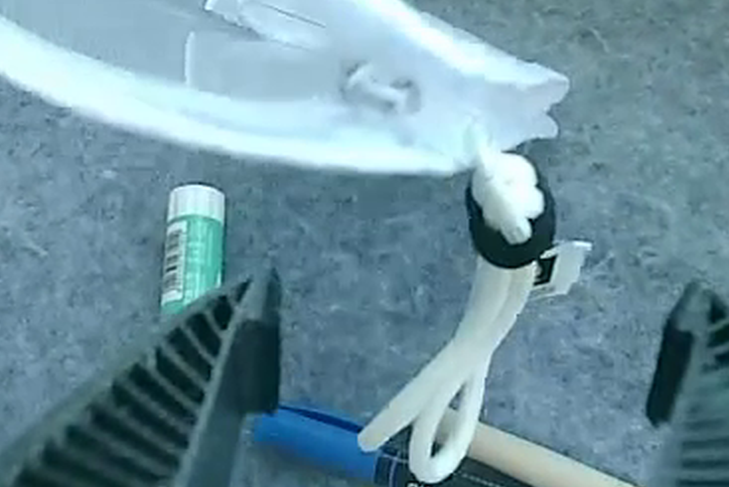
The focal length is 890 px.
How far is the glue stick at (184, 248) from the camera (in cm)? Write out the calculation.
Actual span: about 2.0 cm
Endpoints: (163, 247), (223, 251)
Span in pixels = sqrt((223 - 163)^2 + (251 - 247)^2) = 60 px
Depth = focal length * actual span / span in pixels = 890 * 2.0 / 60 = 29.7 cm
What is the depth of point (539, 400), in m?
0.264
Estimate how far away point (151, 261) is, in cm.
30.9
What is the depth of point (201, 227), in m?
0.301
